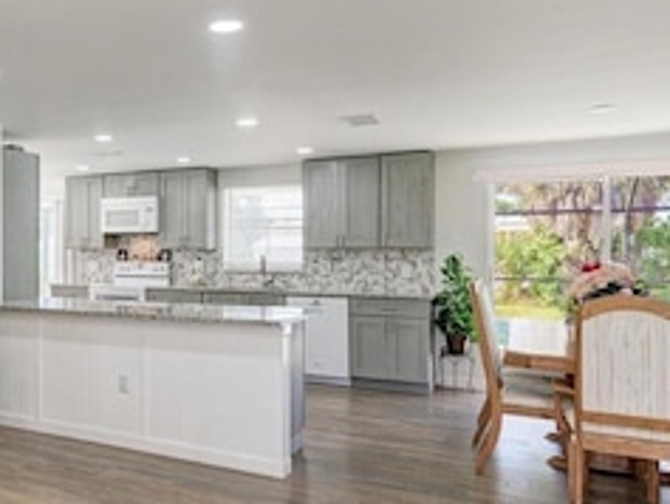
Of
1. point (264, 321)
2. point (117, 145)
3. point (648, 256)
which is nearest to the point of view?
point (264, 321)

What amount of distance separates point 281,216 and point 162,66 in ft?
14.5

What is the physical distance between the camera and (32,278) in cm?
562

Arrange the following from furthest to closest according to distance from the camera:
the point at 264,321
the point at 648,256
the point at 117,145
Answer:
the point at 648,256
the point at 117,145
the point at 264,321

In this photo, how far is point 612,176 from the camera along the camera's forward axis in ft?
23.3

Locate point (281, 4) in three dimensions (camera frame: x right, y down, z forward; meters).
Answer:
(-0.23, -0.96, 2.81)

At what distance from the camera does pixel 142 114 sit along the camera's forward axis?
476cm

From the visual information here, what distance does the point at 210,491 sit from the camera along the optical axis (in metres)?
3.79

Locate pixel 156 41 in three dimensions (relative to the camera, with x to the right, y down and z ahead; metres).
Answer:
(-0.81, -0.96, 3.12)

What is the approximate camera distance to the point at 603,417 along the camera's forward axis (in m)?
3.83

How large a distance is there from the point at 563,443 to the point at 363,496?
164 cm

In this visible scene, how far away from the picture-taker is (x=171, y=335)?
4.36 meters

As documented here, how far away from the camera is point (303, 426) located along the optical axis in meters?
5.30

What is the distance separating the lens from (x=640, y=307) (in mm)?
3748

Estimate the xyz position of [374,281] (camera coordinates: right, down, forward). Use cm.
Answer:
(29, 30, 767)

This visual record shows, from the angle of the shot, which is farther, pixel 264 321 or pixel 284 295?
pixel 284 295

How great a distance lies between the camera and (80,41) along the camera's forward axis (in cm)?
301

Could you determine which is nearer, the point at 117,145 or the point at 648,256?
the point at 117,145

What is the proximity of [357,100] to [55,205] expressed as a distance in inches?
215

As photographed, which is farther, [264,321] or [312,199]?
[312,199]

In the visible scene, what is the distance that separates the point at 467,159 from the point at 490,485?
373cm

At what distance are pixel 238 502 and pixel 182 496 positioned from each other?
11.6 inches

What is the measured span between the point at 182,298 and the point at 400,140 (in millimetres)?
2869
